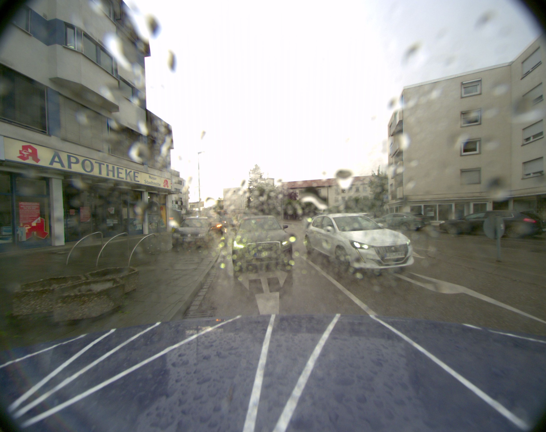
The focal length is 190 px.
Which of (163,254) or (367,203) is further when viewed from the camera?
(367,203)

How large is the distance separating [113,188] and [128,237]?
3192 millimetres

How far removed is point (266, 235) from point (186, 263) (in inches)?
121

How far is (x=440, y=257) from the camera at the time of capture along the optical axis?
578cm

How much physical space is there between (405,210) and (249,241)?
20.8m

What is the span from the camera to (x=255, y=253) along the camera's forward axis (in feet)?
17.1

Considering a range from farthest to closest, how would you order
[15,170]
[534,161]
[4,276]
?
[534,161]
[15,170]
[4,276]

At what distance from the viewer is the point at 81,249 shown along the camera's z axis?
8.76m

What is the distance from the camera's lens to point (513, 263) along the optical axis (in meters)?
5.60

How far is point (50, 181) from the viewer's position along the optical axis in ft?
27.6

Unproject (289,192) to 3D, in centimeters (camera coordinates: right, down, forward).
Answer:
(419, -690, 5260)

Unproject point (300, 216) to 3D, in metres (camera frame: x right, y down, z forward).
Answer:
(5.31, -0.36, 38.07)

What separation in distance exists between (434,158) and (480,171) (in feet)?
12.3

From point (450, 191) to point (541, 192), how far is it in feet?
17.2

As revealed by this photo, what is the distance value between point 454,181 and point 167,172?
26.5 meters

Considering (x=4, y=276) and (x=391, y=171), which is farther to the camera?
(x=391, y=171)

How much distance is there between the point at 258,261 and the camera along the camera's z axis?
15.7ft

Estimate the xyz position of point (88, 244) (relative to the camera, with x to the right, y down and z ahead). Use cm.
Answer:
(-972, 137, 1008)

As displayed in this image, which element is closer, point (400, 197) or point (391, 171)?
point (400, 197)

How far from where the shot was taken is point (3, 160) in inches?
273

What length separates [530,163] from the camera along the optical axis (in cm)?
1534

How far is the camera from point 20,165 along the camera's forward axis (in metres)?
7.36

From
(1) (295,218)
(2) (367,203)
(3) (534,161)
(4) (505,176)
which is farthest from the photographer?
(1) (295,218)
